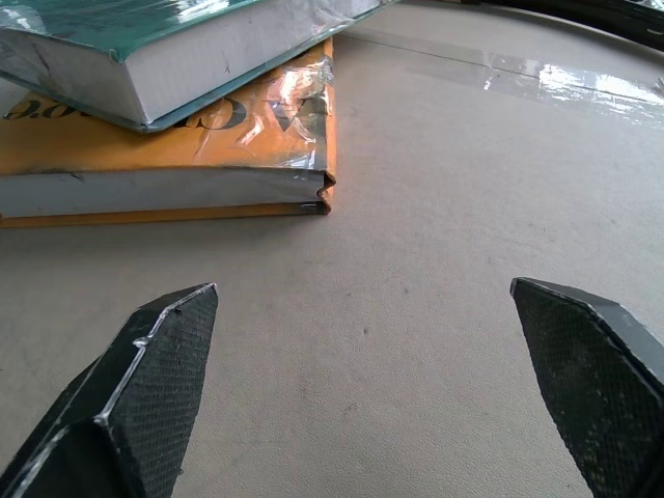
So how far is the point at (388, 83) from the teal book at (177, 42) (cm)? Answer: Just about 15.6 centimeters.
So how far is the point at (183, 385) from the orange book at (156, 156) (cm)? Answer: Just about 11.9 centimeters.
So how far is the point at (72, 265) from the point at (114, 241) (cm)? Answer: Just about 1.9 centimeters.
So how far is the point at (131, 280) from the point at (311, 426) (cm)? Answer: Just about 9.0 centimeters.
